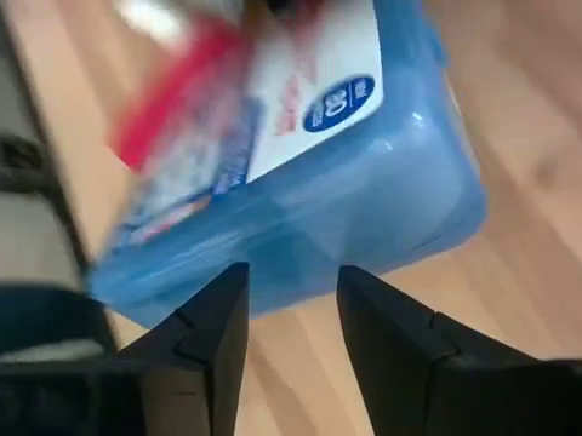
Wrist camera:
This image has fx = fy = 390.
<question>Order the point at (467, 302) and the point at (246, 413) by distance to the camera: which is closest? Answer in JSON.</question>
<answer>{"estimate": "point at (467, 302)"}</answer>
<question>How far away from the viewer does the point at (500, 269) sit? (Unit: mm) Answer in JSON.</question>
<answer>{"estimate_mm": 184}</answer>
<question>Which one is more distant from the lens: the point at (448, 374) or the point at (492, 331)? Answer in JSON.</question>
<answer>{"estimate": "point at (492, 331)"}</answer>
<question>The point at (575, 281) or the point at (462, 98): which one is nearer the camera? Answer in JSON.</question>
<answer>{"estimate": "point at (575, 281)"}</answer>
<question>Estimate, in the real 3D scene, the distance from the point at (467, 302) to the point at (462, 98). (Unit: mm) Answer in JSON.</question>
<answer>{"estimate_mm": 101}</answer>
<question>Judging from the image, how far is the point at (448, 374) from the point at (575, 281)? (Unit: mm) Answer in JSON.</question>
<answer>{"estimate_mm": 148}</answer>
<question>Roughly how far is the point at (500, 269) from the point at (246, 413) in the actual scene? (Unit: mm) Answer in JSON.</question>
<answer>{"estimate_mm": 151}</answer>
